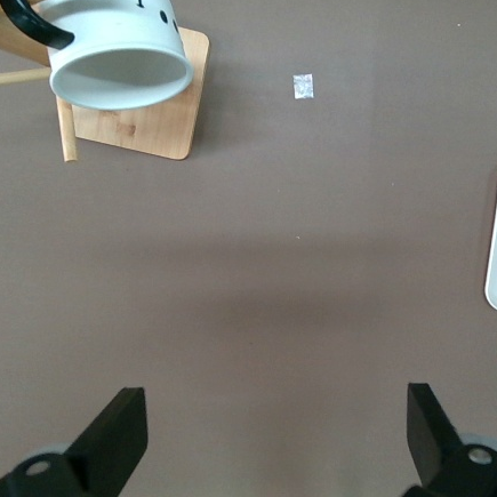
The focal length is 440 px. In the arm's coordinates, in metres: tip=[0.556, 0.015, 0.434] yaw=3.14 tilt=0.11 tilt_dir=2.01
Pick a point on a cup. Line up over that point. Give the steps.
Cup: pixel (111, 29)
Going straight down, the gripper lands at: (284, 212)
Offset right in the picture ~ -0.101 m
Offset up in the picture ~ 0.164 m
Picture right, in the arm's axes = (cos(yaw), sin(yaw)) = (cos(3.14), sin(3.14)) = (-1.000, 0.002)
Picture up, in the arm's axes = (-sin(yaw), cos(yaw)) = (-0.002, -1.000)
Move = offset right * picture right + offset up * picture up = -0.101 * (-1.000, 0.002) + 0.164 * (-0.002, -1.000) = (0.101, -0.164) m
New position = tip + move = (0.556, 0.015) + (0.101, -0.164) = (0.657, -0.149) m
Distance to move = sqrt(0.101**2 + (-0.164)**2) = 0.193 m
Lined up to begin with (within 0.02 m)? 0.193 >= 0.02, so no
